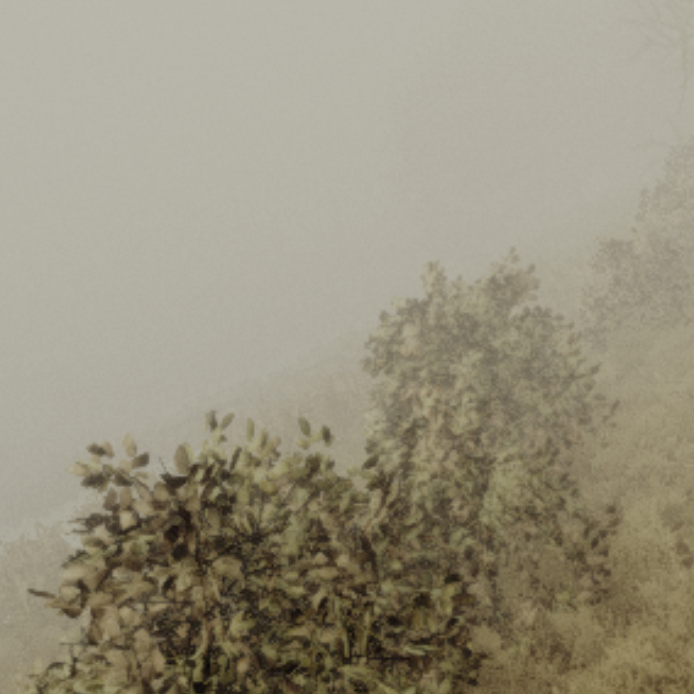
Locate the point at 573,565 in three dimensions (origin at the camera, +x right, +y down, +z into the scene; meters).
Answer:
(2.38, 2.31, 8.27)

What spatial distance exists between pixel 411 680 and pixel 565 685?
1.32 meters

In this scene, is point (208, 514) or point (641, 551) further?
point (641, 551)

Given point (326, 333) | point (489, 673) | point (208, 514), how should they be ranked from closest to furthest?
point (208, 514), point (489, 673), point (326, 333)

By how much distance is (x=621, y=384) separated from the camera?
13993 mm

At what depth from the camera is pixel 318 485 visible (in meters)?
5.41

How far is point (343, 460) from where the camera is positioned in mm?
17754

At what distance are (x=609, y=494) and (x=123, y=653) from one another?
6.58m

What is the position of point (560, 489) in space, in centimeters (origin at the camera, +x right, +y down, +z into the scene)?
(214, 144, 788)

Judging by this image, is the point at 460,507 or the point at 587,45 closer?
the point at 460,507

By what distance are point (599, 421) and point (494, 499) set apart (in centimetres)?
508

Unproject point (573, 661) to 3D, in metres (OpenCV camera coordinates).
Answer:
(1.99, 2.77, 6.90)

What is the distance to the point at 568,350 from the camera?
422 inches

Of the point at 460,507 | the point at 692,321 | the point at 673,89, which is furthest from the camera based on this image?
the point at 673,89

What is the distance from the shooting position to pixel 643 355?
14314 mm
